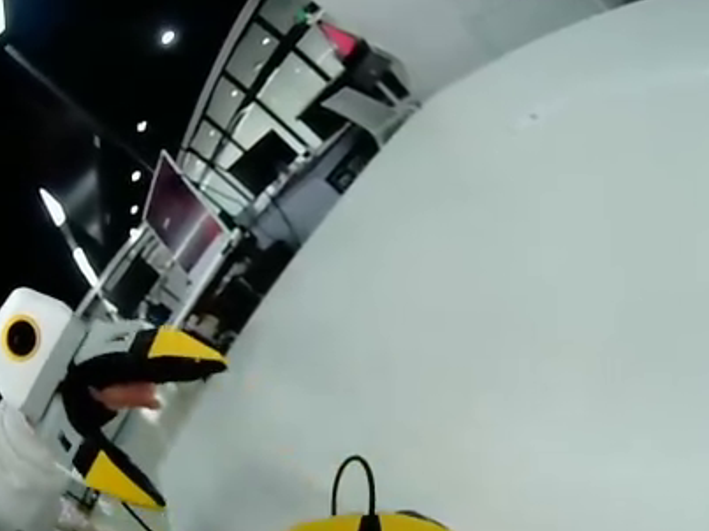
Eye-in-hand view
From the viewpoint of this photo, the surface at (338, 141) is two hundred fifteen centimetres away.
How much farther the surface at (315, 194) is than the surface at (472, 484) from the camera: two hundred seven centimetres.
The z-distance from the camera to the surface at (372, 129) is one hundred eighty-seven centimetres.
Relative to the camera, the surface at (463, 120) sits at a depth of fifty-nine centimetres.
